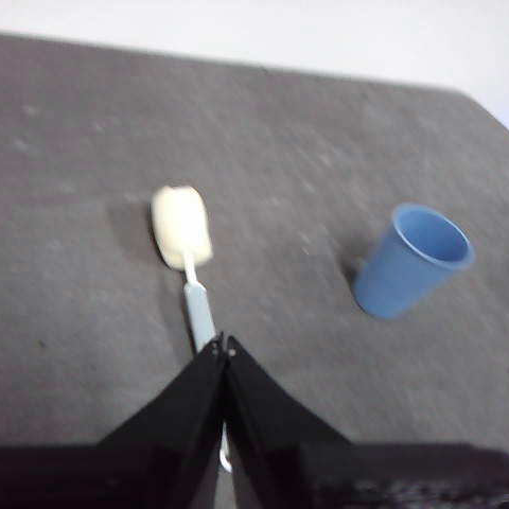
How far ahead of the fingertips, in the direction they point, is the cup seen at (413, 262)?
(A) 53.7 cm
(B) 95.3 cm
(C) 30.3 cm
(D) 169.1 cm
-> (C) 30.3 cm
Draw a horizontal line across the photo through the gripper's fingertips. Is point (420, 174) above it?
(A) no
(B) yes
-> (B) yes
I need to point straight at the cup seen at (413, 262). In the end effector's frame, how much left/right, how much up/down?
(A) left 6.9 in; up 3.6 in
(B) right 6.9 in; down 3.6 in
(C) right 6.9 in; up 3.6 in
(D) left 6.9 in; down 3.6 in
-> (B) right 6.9 in; down 3.6 in
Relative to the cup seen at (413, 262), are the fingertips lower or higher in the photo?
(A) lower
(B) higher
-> (A) lower
